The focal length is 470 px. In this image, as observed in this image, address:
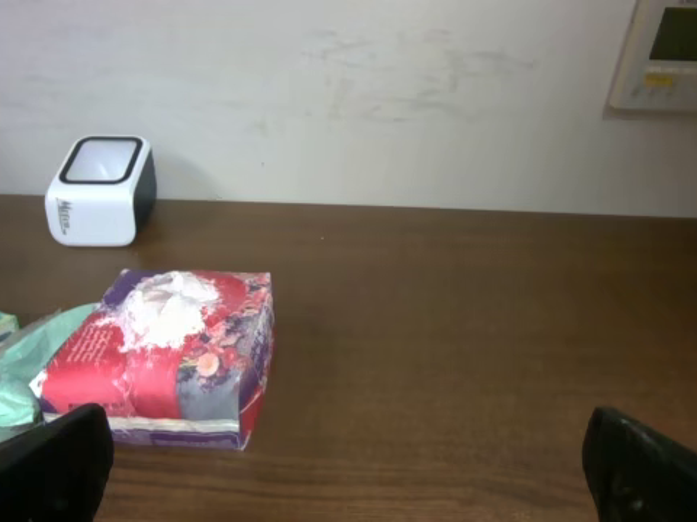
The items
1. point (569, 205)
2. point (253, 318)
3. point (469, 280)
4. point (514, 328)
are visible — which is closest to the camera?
point (253, 318)

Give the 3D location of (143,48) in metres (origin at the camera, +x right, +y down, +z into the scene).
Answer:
(-0.237, -0.245, 0.535)

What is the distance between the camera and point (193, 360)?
10.85 inches

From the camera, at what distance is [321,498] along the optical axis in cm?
26.5

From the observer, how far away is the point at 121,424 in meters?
0.276

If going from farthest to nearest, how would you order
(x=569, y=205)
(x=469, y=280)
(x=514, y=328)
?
(x=569, y=205) → (x=469, y=280) → (x=514, y=328)

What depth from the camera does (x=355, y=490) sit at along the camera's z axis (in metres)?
0.269

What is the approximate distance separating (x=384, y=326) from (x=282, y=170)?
0.293 meters

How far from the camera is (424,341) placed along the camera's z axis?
0.390 metres

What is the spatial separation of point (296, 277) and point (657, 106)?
0.471m

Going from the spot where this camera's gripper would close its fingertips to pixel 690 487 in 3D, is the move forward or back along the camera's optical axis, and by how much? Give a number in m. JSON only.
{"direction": "back", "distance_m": 0.029}

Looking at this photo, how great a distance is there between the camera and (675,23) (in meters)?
0.510

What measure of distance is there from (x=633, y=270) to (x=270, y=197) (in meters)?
0.439

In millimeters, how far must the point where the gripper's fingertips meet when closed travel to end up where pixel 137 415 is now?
223

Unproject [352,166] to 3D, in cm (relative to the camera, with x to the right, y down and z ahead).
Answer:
(0.5, -12.2, 60.5)

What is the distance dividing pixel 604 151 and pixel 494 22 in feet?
0.713

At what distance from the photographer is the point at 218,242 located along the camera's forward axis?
0.524 metres

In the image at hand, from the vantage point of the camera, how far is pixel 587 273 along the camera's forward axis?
0.500 meters

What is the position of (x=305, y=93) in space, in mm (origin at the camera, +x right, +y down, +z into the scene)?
(-51, -200, 561)

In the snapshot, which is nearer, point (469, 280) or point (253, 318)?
point (253, 318)

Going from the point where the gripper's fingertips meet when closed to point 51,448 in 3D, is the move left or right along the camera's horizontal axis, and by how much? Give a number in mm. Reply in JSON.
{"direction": "left", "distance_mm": 48}

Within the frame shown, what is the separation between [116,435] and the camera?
283 millimetres

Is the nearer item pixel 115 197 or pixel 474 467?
pixel 474 467

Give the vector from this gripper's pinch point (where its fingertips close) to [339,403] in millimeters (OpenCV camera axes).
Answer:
(-5, 65, 232)

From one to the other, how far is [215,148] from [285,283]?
0.786 feet

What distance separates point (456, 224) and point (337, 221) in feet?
0.490
